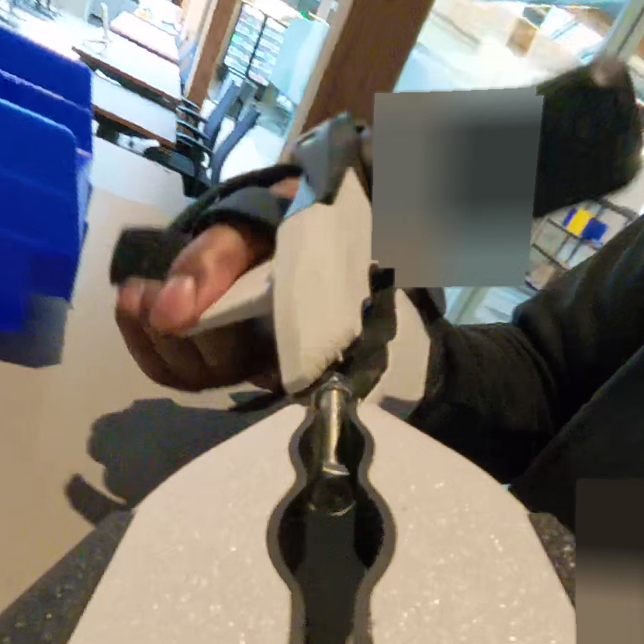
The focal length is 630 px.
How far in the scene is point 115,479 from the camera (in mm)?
252

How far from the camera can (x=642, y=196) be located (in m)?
3.496

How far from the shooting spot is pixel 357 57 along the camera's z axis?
173.9 centimetres

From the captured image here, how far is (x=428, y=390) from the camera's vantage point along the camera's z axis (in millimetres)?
202

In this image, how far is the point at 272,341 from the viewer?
24.7cm

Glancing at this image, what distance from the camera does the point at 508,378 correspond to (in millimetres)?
404

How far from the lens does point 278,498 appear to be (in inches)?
3.76
